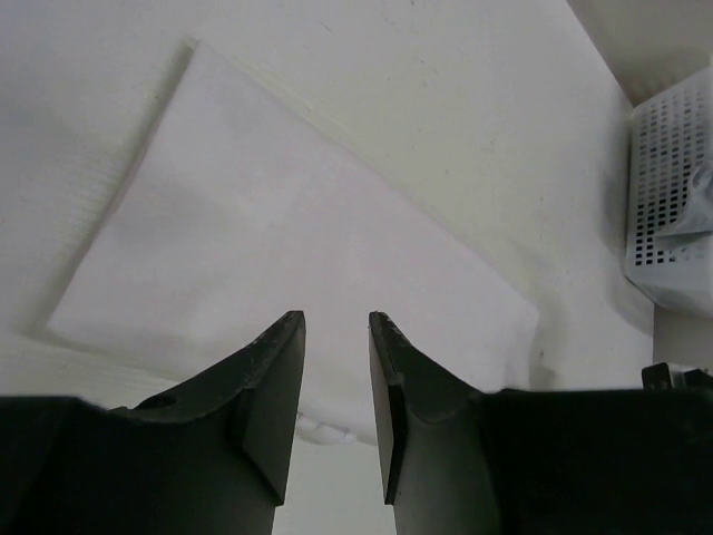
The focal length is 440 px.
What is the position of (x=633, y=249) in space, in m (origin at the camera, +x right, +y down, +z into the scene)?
(0.395, -0.034, 0.595)

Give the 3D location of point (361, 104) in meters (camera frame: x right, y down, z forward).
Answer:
(0.009, -0.113, 0.288)

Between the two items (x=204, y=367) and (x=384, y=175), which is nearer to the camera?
(x=204, y=367)

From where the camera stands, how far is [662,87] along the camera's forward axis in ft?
2.08

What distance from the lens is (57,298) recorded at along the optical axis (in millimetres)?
173

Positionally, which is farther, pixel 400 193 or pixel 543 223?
pixel 543 223

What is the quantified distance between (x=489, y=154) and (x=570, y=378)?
27.0cm

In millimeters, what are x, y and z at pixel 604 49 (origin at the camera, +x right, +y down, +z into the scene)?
(357, -312, 599)

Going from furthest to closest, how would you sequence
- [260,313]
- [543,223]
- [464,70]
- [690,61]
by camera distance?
[690,61]
[543,223]
[464,70]
[260,313]

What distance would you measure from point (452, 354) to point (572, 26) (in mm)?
456

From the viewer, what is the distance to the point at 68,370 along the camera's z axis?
0.17 meters

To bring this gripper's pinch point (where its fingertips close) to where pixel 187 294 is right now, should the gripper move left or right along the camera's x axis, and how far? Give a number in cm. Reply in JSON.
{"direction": "left", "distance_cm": 7.2}

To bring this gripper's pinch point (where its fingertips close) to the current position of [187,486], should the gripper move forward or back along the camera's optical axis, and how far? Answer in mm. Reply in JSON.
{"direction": "back", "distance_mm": 92}

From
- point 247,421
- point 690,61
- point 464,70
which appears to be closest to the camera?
point 247,421

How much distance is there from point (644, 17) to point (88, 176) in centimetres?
68.6

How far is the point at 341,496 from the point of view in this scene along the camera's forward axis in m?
0.26

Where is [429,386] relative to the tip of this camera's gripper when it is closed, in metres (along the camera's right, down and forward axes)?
(0.020, 0.004, -0.068)

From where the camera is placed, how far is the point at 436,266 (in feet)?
1.08

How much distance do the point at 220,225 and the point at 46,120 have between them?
82mm

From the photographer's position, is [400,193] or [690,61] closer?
[400,193]

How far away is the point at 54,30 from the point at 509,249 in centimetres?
36.2

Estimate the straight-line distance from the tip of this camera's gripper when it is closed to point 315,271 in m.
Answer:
0.11

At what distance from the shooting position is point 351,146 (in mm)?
280

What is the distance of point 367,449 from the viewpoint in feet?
0.91

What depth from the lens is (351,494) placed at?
26.8 cm

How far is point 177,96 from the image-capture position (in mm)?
208

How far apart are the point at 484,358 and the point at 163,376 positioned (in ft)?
0.87
